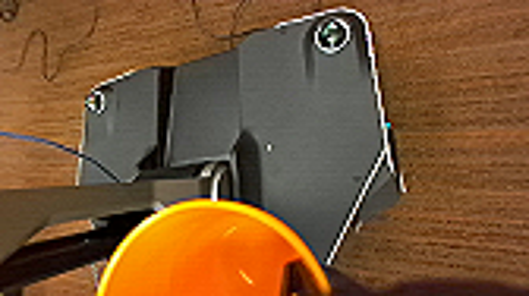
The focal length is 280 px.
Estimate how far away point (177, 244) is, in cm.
14.9
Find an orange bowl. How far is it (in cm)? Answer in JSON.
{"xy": [212, 250], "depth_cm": 16.3}
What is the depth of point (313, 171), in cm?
43.1
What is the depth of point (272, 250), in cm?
15.5
